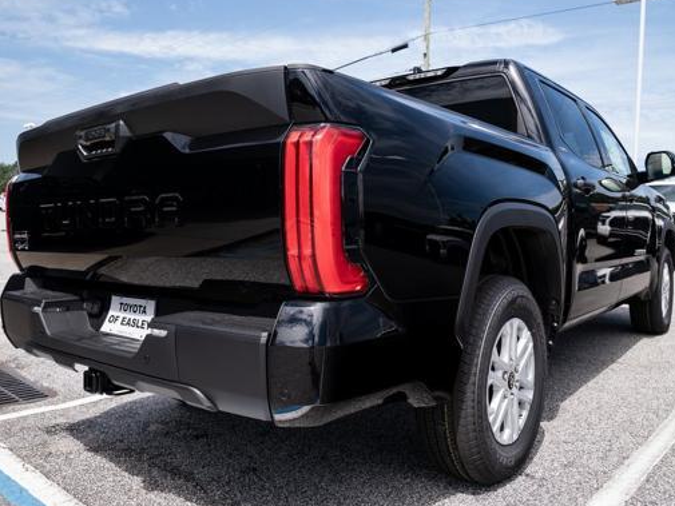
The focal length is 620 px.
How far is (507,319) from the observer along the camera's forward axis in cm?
256

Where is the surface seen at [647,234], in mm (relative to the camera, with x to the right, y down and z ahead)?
(2472, -151, 4984)

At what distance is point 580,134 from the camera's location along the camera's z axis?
411 cm

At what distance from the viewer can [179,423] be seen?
3285mm

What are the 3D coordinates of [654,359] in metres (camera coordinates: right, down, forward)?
(2.46, 0.83, 4.87)

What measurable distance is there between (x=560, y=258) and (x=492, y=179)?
2.75 ft

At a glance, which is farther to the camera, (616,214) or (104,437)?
(616,214)

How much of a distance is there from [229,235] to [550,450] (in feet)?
6.41

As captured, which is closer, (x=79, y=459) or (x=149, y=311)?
(x=149, y=311)

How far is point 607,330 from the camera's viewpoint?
6058mm

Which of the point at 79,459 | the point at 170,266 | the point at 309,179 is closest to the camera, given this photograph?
the point at 309,179

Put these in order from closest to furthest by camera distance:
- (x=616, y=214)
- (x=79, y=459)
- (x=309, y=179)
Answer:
(x=309, y=179) < (x=79, y=459) < (x=616, y=214)

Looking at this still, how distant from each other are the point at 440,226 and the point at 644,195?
361cm

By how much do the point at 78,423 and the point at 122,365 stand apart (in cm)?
138

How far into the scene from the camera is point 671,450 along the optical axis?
118 inches

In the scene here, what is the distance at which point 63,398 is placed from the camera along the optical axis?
3.74m

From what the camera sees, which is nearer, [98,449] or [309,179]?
[309,179]

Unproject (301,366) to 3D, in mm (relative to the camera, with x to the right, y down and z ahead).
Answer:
(-103, 324, 1756)

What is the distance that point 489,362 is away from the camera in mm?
2397

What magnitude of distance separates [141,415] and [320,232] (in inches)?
85.9

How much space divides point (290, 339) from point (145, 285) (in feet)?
2.71

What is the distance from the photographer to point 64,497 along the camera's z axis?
7.97 feet

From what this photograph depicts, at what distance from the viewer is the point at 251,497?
7.97 ft
